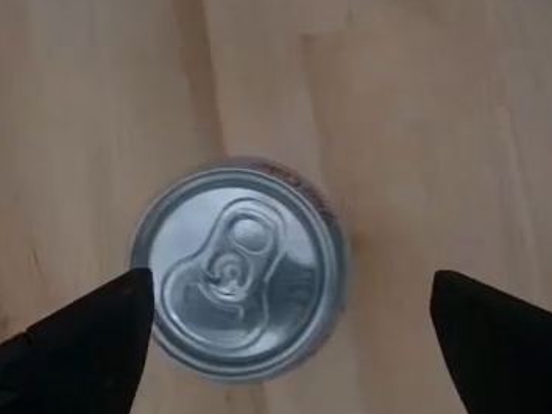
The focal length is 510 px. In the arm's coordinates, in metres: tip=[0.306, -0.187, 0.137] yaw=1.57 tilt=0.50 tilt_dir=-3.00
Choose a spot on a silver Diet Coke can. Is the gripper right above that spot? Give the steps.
Silver Diet Coke can: pixel (240, 269)
Where the gripper would land: (297, 293)
Gap right in the image ~ -0.014 m
Gap up in the image ~ 0.007 m
Image right, in the arm's axes = (cos(yaw), sin(yaw)) = (cos(1.57), sin(1.57)) = (0.001, 1.000)
Image up, in the arm's axes = (-sin(yaw), cos(yaw)) = (-1.000, 0.001)
Move = gap right * image right + gap up * image up = -0.014 * (0.001, 1.000) + 0.007 * (-1.000, 0.001) = (-0.007, -0.014) m
New position = tip + move = (0.306, -0.187) + (-0.007, -0.014) = (0.299, -0.201) m
Distance to move = sqrt((-0.007)**2 + (-0.014)**2) = 0.016 m
Lined up (within 0.02 m)? 0.016 < 0.02, so yes
